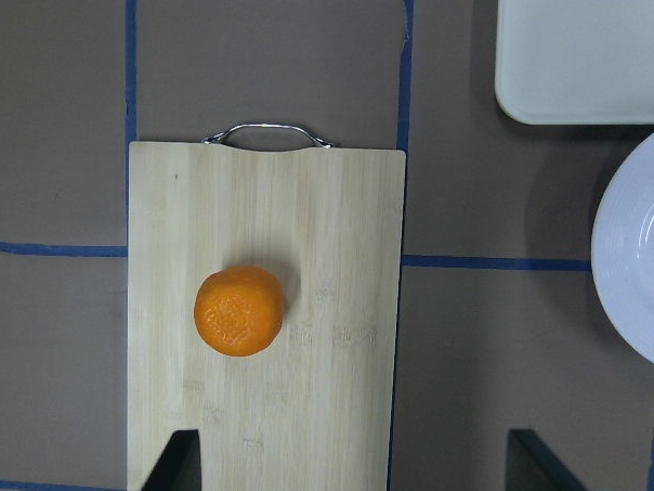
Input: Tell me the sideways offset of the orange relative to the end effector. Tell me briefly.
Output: Probably 6.8 cm to the left.
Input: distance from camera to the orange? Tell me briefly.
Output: 38.0 cm or so.
